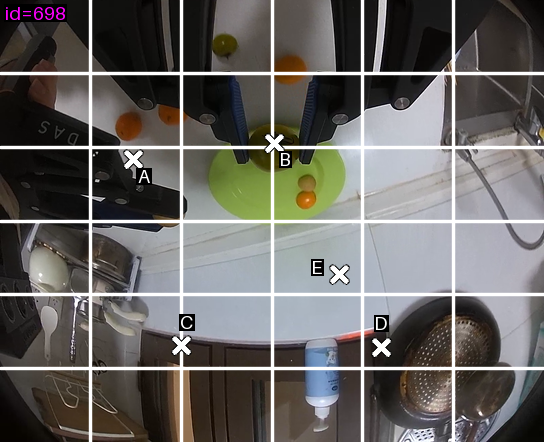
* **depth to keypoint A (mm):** 290
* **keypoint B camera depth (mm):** 105
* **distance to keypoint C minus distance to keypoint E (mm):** 119
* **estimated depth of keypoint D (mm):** 287
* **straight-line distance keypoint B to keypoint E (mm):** 305
